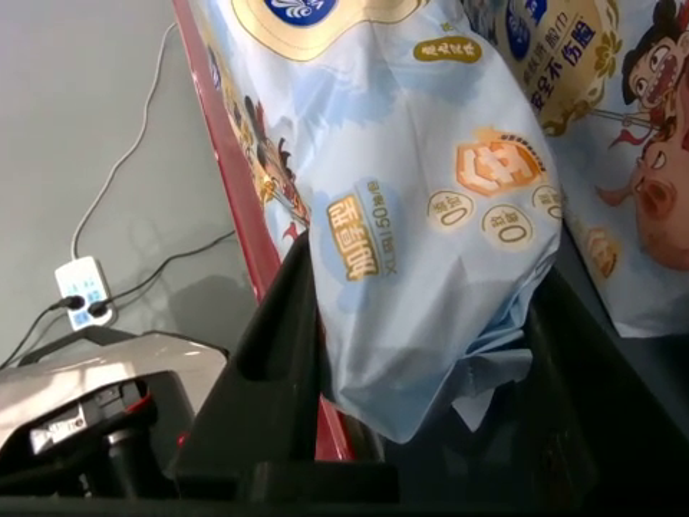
Input: What is the distance between the pack at (416, 216) and the point at (2, 345), measured point to point?
Output: about 136.6 cm
Input: For my depth test, please say which of the pack at (416, 216) and the point at (642, 308) is the farther object.
Output: the point at (642, 308)
Input: which of the point at (458, 96) and the point at (92, 190) does the camera see from farther away
Output: the point at (92, 190)
Input: For this image, determine the depth of the point at (9, 144).
Output: about 135.1 cm
Input: I want the one farther from the camera, the point at (2, 345) or the point at (175, 137).
Output: the point at (175, 137)
Input: How far from the camera would you say the point at (431, 49) is?
Output: about 11.3 cm
